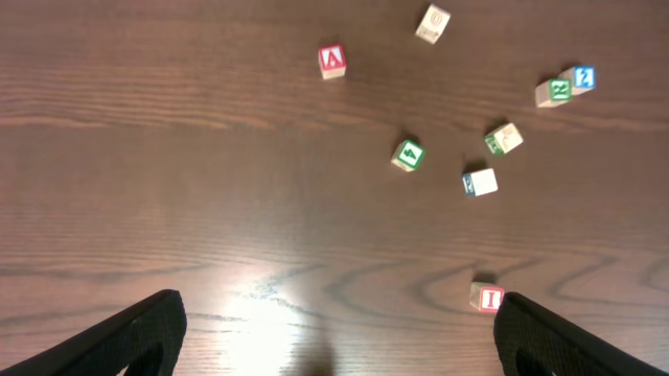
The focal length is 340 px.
For a 0.06 m opening, is the red-edged block @ (330, 53) narrow enough? Yes or no?
Yes.
Report the depth value at the red-edged block @ (330, 53). Report lengths in m. Digits only.
0.430
